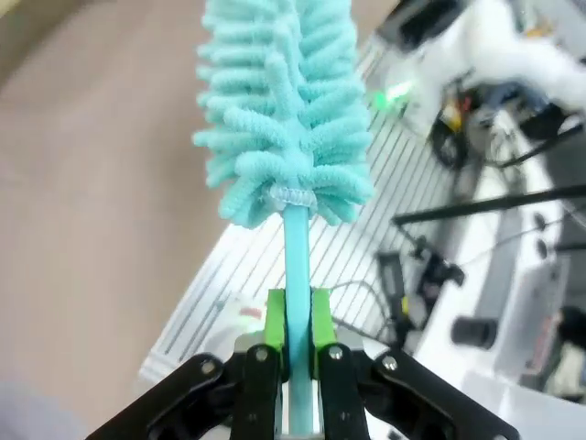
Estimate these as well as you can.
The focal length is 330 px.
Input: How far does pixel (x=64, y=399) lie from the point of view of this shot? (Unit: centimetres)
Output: 36.0
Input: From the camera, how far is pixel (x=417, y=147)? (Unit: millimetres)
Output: 877
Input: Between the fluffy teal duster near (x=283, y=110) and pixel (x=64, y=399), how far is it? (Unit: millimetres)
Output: 507
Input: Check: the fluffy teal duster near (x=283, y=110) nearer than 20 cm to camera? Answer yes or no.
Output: Yes
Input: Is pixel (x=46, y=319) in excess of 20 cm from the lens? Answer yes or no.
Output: Yes
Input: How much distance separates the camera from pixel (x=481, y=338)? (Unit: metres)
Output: 0.666
